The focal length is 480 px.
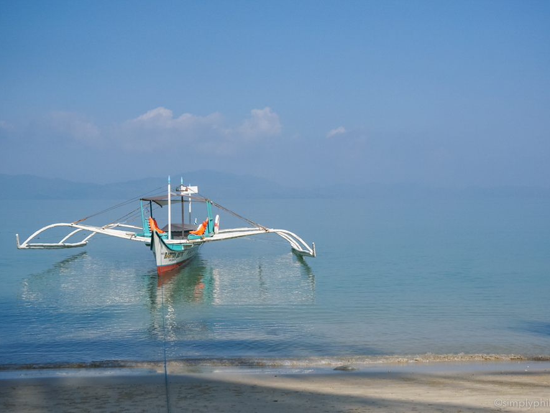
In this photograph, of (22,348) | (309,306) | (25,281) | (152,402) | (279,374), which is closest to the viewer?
(152,402)

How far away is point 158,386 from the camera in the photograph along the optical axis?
338 inches

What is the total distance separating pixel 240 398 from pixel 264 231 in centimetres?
1724

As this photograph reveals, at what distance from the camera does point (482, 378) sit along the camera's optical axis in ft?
29.3

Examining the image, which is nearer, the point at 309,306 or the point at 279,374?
the point at 279,374

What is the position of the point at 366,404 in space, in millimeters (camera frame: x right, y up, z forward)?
(1443, -3130, 7514)

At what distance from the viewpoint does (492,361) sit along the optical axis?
33.8 ft

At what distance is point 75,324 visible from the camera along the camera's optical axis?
1381 centimetres

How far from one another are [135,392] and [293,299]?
9.81 meters

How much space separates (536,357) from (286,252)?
71.8ft

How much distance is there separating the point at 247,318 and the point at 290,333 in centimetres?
220

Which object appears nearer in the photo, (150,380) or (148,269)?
(150,380)

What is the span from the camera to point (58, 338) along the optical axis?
12375 millimetres

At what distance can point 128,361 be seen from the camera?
33.9 feet

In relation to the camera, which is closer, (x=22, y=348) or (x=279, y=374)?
(x=279, y=374)

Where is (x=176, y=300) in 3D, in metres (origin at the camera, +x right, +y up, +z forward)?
(-3.67, -3.48, 17.69)

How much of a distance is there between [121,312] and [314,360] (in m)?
7.65

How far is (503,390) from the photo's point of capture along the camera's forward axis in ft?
26.8

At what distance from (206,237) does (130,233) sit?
177 inches

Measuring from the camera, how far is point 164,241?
21451 millimetres

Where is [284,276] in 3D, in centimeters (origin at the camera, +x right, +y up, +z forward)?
(45, -336, 2281)

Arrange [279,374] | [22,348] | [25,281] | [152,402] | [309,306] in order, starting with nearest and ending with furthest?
[152,402] < [279,374] < [22,348] < [309,306] < [25,281]

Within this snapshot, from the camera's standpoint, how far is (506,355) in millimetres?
10687
